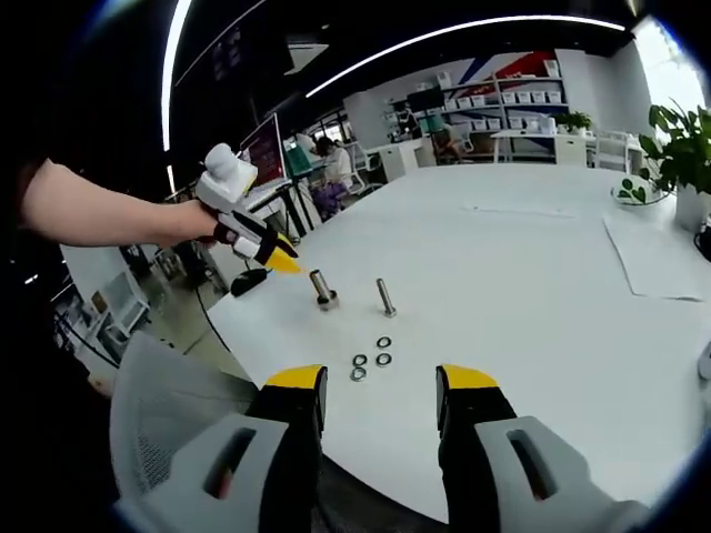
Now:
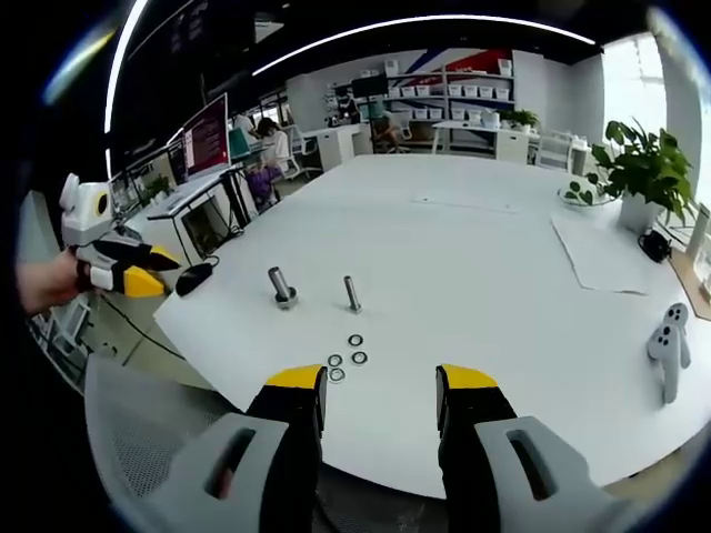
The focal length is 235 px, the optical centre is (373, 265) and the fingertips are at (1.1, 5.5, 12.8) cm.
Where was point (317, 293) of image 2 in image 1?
[356, 296]
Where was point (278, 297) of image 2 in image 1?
[319, 298]
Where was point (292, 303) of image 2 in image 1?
[332, 305]
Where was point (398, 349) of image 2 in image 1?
[424, 353]
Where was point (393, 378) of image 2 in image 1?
[413, 381]
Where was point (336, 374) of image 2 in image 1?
[358, 373]
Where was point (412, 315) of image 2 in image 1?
[445, 320]
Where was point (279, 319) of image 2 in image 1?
[318, 320]
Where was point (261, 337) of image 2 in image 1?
[299, 334]
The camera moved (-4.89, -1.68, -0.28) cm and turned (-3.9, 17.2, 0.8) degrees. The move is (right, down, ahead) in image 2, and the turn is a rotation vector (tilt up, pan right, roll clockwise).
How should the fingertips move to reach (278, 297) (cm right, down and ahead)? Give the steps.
In image 1: (319, 298)
Lens distortion: too large to triangulate
Estimated depth ≈ 34.0 cm
Right of the camera ≈ -14.7 cm
Down from the camera ≈ 4.9 cm
From the fingertips = (right, down, depth) - fingertips = (-14.7, 4.9, 34.0) - (1.1, 5.5, 12.8) = (-15.8, -0.6, 21.2) cm
Between the fingers? no
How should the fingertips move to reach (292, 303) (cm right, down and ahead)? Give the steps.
In image 1: (332, 305)
Lens distortion: too large to triangulate
Estimated depth ≈ 34.4 cm
Right of the camera ≈ -12.4 cm
Down from the camera ≈ 5.9 cm
From the fingertips = (right, down, depth) - fingertips = (-12.4, 5.9, 34.4) - (1.1, 5.5, 12.8) = (-13.5, 0.4, 21.6) cm
Between the fingers? no
